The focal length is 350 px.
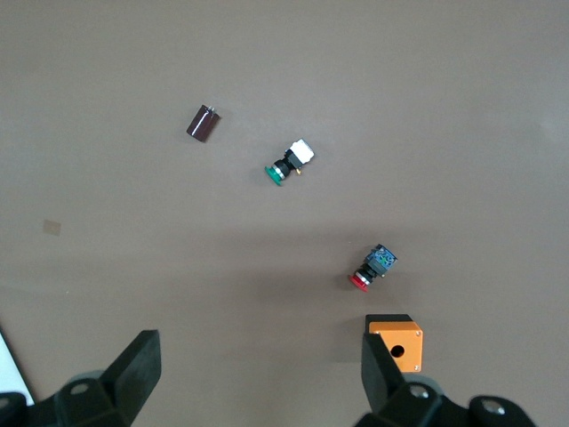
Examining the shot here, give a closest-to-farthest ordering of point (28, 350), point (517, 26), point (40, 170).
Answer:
point (517, 26)
point (40, 170)
point (28, 350)

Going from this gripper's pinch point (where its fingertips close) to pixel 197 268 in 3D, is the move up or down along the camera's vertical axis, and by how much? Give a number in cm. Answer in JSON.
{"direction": "down", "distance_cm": 3.3}

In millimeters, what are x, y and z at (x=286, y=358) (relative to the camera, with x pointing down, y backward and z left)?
(257, -615, 0)

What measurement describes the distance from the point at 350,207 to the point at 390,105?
0.178 meters

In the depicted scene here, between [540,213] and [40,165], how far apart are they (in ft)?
2.790

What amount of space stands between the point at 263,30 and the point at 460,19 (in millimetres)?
312

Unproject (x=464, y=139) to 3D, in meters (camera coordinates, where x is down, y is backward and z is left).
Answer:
(-0.124, -0.562, -0.292)

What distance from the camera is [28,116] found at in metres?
0.565

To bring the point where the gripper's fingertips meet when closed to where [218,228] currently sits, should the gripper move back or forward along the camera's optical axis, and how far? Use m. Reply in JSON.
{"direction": "forward", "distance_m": 0.422}

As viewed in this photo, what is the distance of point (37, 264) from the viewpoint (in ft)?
1.962

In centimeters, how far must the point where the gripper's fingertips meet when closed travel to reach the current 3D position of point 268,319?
46.0

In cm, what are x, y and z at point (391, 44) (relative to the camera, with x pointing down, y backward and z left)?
(-27.2, -54.4, -16.7)

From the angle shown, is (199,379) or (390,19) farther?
(199,379)

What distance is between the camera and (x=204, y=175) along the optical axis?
57.5 cm

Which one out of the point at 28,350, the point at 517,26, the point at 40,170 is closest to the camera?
the point at 517,26

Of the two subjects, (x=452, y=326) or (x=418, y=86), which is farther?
(x=452, y=326)

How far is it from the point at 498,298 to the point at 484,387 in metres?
0.168

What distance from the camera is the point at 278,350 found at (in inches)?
24.17

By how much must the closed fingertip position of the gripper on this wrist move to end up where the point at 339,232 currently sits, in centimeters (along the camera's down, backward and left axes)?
(-3.0, -42.1, -10.0)

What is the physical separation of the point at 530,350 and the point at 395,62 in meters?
0.554

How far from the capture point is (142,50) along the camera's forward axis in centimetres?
54.9

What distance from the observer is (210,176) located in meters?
0.574

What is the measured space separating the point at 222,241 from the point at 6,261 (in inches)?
15.11

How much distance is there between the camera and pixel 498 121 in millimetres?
557

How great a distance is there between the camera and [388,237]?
585 mm

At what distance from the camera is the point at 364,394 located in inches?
24.52

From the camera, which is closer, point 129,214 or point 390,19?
point 390,19
